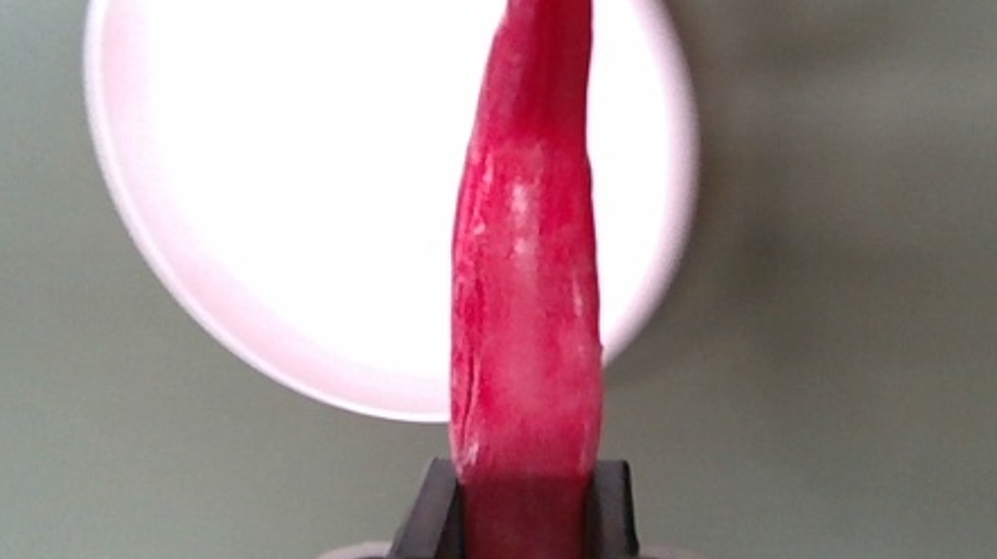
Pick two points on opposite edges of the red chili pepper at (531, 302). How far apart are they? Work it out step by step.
True span ≈ 2.4 cm
Edges: (452, 302), (598, 302)
Span in pixels = 598 − 452 = 146 px
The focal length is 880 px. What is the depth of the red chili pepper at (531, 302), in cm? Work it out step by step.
Distance from the camera = focal length × true span / span in pixels = 880 × 2.4 / 146 = 14.5 cm
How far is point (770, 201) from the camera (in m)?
0.27
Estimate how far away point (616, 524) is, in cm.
13.6
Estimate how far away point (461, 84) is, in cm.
27.8
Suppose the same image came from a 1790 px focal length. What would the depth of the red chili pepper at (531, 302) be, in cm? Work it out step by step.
Distance from the camera = focal length × true span / span in pixels = 1790 × 2.4 / 146 = 29.4 cm
